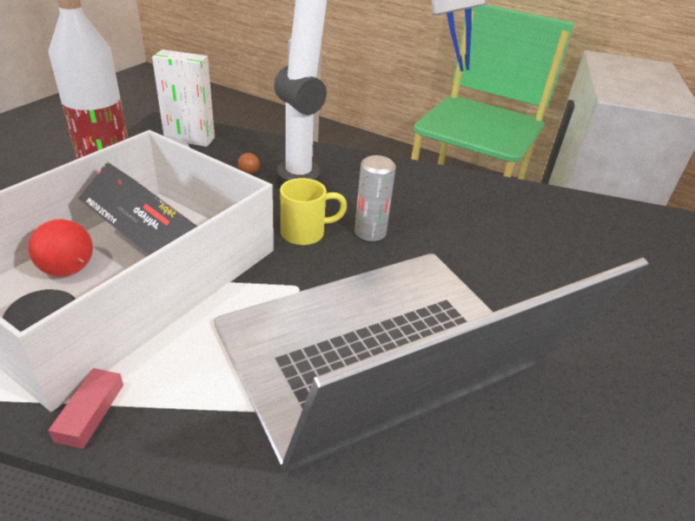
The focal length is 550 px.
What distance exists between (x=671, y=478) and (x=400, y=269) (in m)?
0.424

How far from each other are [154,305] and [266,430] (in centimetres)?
21.6

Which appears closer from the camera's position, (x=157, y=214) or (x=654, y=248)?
(x=157, y=214)

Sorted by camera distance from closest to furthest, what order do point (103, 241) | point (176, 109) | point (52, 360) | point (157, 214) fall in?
point (52, 360) < point (157, 214) < point (103, 241) < point (176, 109)

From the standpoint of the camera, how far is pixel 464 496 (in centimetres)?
57.3

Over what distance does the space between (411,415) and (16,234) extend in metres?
0.594

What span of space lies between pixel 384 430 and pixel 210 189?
47.3cm

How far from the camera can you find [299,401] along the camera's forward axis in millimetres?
634

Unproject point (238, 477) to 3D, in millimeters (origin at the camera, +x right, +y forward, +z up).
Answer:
(-113, 571, -224)

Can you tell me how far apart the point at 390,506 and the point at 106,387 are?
1.104ft

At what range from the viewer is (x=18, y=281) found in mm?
770

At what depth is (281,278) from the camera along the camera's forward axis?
820 millimetres

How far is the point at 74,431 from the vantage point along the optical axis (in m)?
0.574

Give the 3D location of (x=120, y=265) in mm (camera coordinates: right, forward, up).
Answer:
(-334, 812, -7)

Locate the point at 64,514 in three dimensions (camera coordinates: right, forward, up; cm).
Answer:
(-69.9, 136.5, -62.8)

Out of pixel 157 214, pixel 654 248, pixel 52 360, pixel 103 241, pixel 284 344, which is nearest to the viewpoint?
pixel 52 360

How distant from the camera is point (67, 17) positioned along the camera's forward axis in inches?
31.57

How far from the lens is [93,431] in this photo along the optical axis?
1.961ft

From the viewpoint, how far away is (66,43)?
31.84 inches

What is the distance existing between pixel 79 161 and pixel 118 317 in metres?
0.297

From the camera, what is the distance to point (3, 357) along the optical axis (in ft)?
2.018

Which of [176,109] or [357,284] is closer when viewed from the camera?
[357,284]
